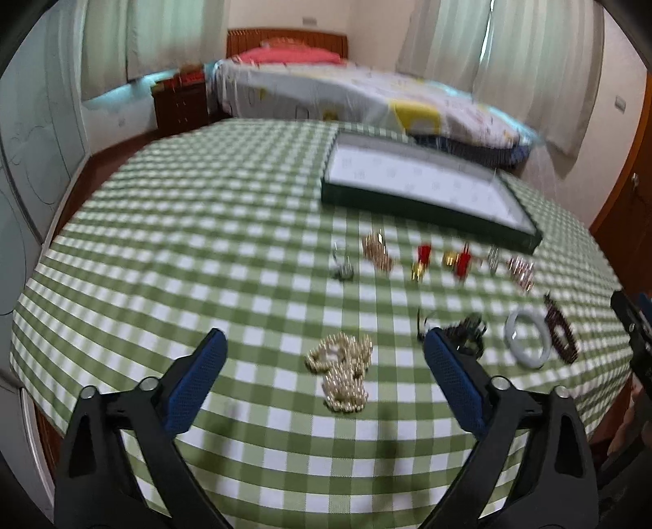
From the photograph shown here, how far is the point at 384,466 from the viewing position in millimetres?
123

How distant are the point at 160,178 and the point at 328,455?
1.397 ft

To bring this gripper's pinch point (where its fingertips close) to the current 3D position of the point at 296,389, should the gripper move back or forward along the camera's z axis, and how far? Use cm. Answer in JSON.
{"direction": "forward", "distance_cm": 2.7}

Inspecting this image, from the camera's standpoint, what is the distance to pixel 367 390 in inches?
6.35

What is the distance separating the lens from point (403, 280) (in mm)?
234

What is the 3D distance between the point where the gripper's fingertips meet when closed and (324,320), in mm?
68

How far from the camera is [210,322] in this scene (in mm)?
183

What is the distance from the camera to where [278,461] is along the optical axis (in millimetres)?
121

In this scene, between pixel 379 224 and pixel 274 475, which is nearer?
pixel 274 475

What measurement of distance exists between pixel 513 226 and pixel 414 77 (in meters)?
2.144

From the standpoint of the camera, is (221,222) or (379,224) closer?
(221,222)

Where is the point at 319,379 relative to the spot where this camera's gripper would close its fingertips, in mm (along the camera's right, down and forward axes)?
(-5, 48, 34)

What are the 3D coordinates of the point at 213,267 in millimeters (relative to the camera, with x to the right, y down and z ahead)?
(-106, 5, 220)

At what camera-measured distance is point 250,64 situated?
1.424m

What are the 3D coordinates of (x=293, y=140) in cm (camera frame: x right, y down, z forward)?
(-6.4, -23.5, 43.9)

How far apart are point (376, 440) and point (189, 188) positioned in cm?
36.3

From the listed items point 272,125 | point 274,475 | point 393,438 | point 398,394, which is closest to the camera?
point 274,475

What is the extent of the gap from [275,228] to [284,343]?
0.131 metres

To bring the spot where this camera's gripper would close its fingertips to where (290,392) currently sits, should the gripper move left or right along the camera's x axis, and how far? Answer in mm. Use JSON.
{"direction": "left", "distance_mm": 25}

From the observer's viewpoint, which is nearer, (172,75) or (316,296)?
(316,296)

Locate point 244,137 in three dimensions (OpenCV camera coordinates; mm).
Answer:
(-165, -253, 443)

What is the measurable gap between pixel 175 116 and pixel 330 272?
7.012 ft

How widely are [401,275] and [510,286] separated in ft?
0.496

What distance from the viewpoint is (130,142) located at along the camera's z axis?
161.0cm

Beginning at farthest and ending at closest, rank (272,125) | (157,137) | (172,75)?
(157,137)
(172,75)
(272,125)

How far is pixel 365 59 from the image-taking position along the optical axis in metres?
2.029

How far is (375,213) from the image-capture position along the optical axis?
11.74 inches
